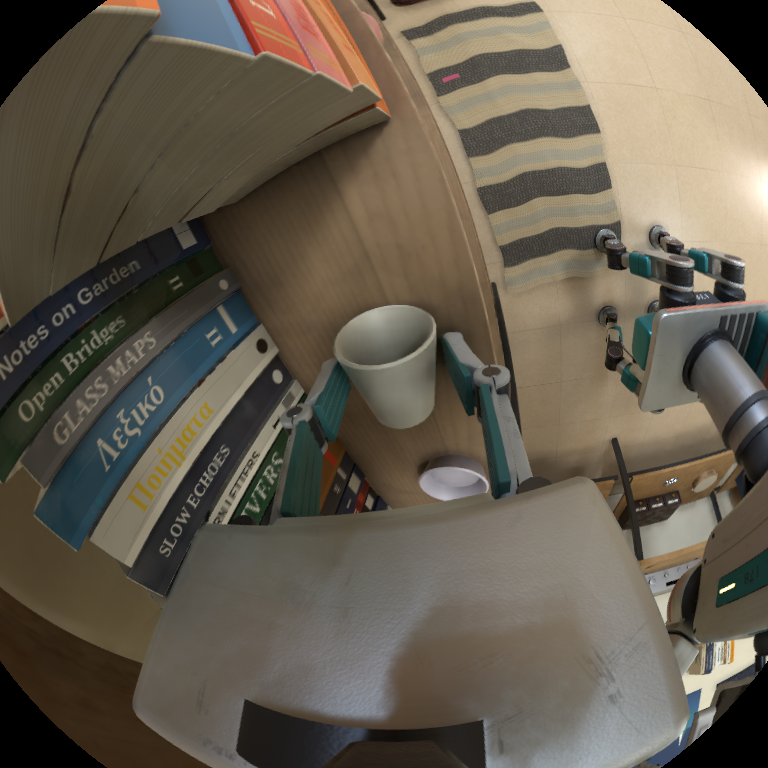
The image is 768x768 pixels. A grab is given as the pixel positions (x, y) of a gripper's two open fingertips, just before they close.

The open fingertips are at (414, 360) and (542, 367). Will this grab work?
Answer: No

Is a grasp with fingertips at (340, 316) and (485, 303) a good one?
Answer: No

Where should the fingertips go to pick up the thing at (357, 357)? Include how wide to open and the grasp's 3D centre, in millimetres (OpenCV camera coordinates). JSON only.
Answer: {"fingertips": [[337, 372], [460, 366]], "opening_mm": 81, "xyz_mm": [7, -9, 176]}

